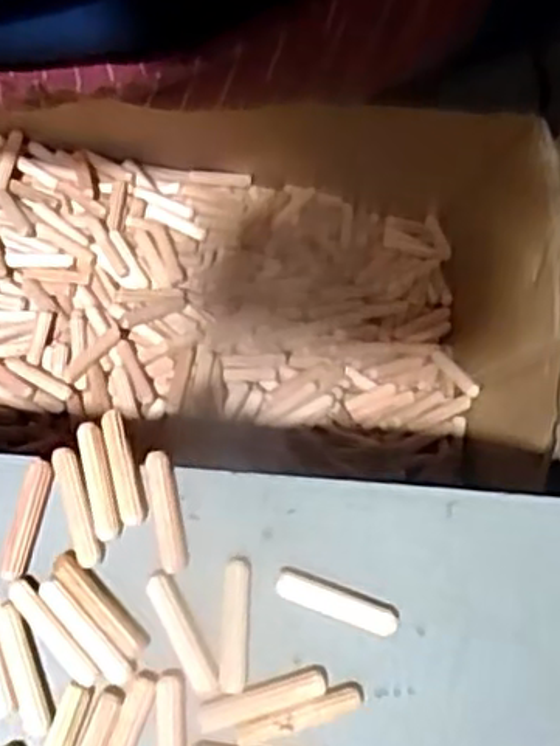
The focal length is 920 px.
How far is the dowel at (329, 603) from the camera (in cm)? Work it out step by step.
Endpoints: (276, 580), (398, 627)
Real size ≈ 3.1 cm
Size in the image = √((398 − 276)² + (627 − 580)²) = 131 px
Depth = focal length × real size ÷ size in the image = 920 × 3.1 ÷ 131 = 21.8 cm
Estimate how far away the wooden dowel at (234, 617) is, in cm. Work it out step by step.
Endpoints: (236, 558), (231, 693)
Real size ≈ 3.2 cm
Size in the image = √((236 − 231)² + (693 − 558)²) = 135 px
Depth = focal length × real size ÷ size in the image = 920 × 3.2 ÷ 135 = 21.8 cm
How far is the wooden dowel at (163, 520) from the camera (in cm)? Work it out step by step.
Endpoints: (152, 451), (177, 573)
Real size ≈ 3.1 cm
Size in the image = √((177 − 152)² + (573 − 451)²) = 125 px
Depth = focal length × real size ÷ size in the image = 920 × 3.1 ÷ 125 = 22.8 cm
